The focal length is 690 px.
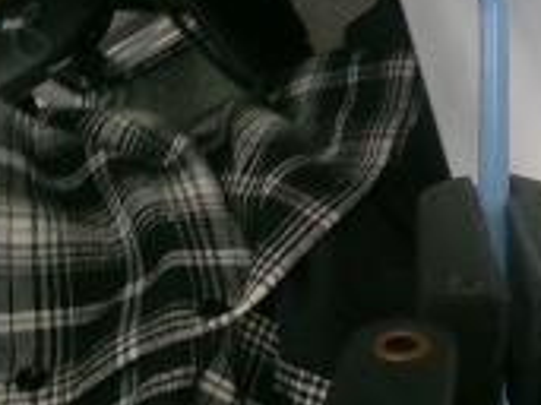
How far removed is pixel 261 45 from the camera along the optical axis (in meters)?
0.516

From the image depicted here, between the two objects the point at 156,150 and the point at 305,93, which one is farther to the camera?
the point at 305,93

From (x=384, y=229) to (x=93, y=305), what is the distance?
0.132m

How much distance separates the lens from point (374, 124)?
13.73 inches

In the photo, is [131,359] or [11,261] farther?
[11,261]

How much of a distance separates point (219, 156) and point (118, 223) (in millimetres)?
72

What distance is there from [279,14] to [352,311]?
293mm

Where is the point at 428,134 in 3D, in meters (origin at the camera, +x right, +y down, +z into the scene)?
(0.078, -0.034, 0.332)

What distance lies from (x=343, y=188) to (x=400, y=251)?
0.041m

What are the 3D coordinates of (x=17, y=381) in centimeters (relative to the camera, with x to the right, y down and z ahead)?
(-9.5, 6.9, 29.3)

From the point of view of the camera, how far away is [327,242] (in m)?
0.299

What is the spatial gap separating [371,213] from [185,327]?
0.318ft

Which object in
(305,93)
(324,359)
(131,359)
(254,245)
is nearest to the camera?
(324,359)

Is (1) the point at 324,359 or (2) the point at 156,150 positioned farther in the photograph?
(2) the point at 156,150

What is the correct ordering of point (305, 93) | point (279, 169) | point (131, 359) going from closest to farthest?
point (131, 359), point (279, 169), point (305, 93)

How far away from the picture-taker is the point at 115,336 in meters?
0.301

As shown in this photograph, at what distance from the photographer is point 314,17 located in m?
1.281

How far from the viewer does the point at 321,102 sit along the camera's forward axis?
0.396 meters

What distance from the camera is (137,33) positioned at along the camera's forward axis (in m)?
1.584

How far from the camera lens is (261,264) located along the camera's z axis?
11.69 inches

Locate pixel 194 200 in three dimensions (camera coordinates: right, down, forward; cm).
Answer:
(-3.3, -0.1, 33.1)

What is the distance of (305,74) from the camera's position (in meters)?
0.419

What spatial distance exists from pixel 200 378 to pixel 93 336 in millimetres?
58
